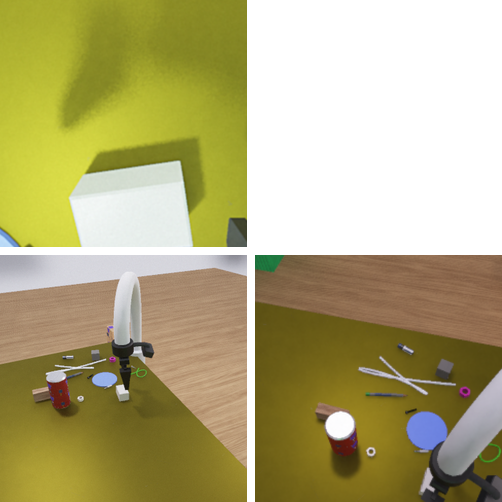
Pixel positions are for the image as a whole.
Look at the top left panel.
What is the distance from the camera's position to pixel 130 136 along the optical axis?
0.190m

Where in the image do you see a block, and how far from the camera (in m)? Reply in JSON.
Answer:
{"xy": [132, 211], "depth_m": 0.163}

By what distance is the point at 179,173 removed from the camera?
169mm

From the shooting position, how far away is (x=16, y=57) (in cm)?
18.8

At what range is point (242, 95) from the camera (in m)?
0.179

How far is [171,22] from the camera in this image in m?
0.176

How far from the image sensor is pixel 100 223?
166 mm
